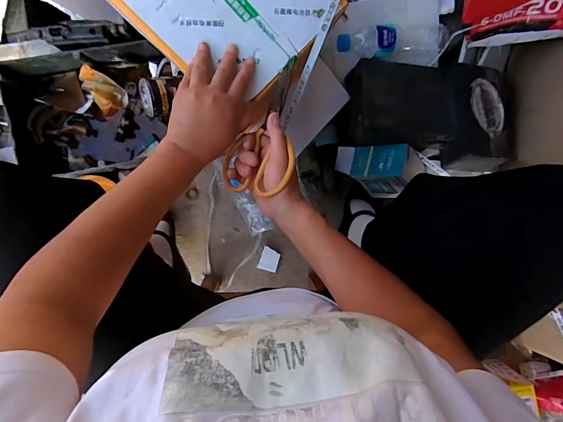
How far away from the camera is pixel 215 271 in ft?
2.801

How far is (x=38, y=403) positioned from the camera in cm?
21.7

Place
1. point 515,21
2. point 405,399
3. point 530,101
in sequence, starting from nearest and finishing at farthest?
point 405,399 < point 515,21 < point 530,101

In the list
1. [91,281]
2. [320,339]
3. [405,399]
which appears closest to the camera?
[405,399]

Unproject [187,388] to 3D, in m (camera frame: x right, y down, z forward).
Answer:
(-0.060, 0.113, 0.209)

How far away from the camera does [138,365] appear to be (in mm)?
230

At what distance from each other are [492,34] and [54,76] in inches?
38.05

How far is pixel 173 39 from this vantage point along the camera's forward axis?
44.6 cm

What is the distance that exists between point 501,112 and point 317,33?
45.3 cm

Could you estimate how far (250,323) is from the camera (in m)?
0.279

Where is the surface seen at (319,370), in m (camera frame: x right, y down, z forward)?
(0.027, 0.111, 0.229)

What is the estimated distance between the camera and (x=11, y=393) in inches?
8.49

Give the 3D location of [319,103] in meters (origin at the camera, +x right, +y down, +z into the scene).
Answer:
(0.079, -0.225, 0.688)

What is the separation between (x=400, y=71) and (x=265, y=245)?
1.653 feet

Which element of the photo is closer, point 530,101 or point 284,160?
point 284,160

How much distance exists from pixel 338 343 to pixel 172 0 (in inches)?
18.19

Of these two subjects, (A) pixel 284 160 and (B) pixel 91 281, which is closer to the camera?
(B) pixel 91 281

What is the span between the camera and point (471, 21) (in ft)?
2.112

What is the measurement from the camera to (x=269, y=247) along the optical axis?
0.851 meters

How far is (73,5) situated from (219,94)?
1.716 ft

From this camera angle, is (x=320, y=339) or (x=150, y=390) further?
(x=320, y=339)

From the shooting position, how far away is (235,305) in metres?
0.405

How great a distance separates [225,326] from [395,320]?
0.200 metres
